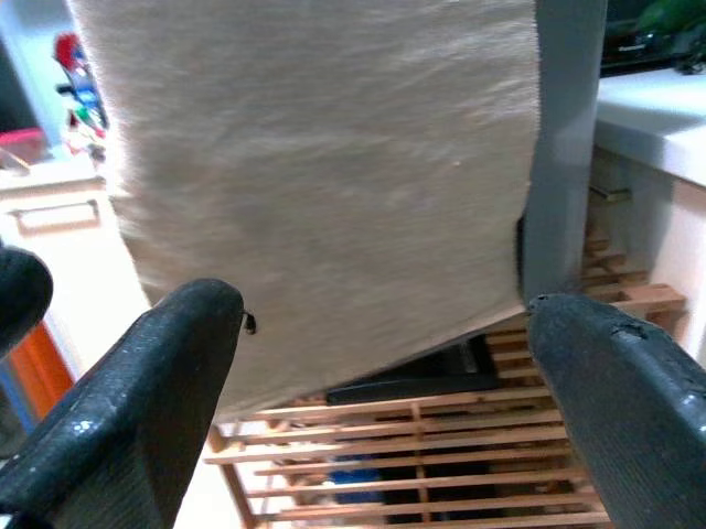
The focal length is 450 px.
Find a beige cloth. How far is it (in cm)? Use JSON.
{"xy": [319, 165], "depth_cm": 29.8}
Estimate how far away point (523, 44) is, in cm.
29.5
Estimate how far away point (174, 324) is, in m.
0.074
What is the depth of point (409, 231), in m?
0.332
